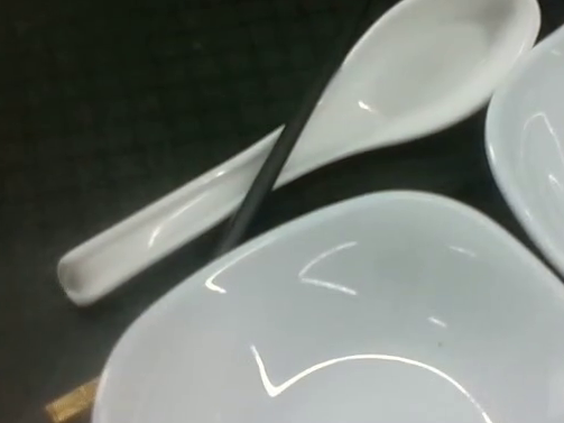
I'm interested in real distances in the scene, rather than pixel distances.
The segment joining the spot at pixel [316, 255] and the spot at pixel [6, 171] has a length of 4.0 in.
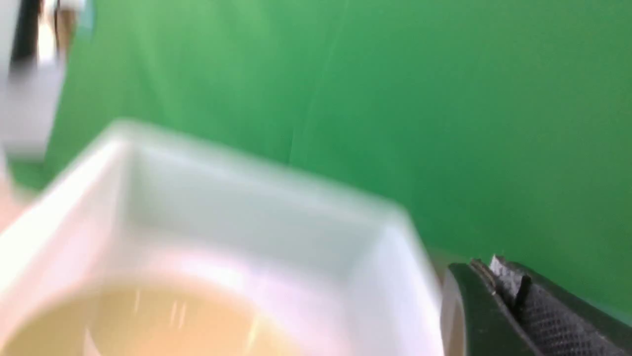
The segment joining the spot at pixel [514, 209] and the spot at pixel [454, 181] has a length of 2.8 in.
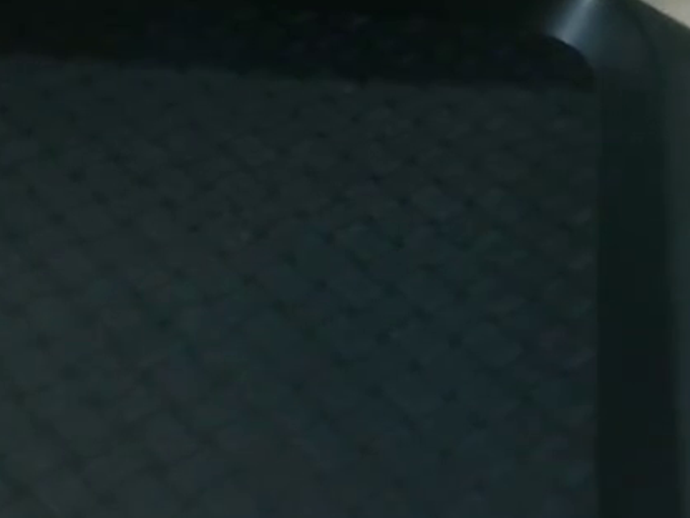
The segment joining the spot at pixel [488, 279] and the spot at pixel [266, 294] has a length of 1.9 in.
